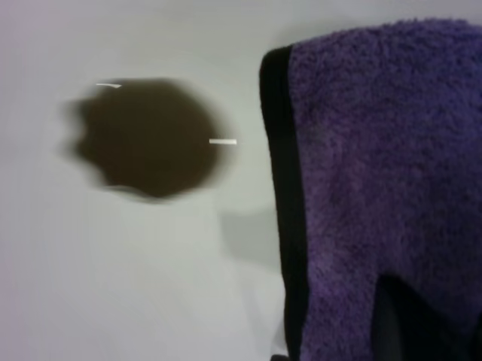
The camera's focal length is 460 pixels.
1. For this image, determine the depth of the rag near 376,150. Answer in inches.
Close to 4.3in.
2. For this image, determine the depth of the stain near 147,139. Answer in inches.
Close to 8.5in.
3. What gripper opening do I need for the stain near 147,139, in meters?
I'd estimate 0.063m.
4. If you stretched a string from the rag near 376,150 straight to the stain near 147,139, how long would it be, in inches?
My estimate is 5.2in.
